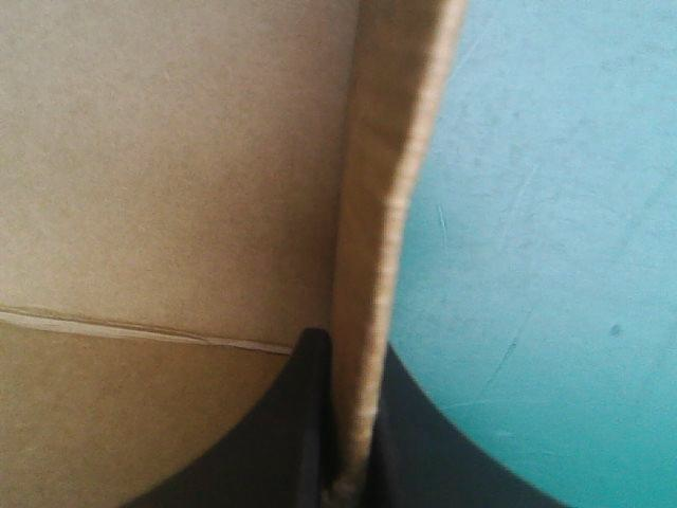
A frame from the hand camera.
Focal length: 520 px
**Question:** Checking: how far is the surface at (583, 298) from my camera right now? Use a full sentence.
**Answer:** The depth of the surface at (583, 298) is 190 mm.

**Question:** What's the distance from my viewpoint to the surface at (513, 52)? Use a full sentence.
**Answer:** The camera sees the surface at (513, 52) at a depth of 173 mm.

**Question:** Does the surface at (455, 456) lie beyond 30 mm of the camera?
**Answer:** yes

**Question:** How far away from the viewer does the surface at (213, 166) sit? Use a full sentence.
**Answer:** Along the camera's viewing axis, the surface at (213, 166) is 178 mm out.

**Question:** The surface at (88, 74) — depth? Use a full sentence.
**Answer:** The surface at (88, 74) appears at a camera distance of 171 mm.

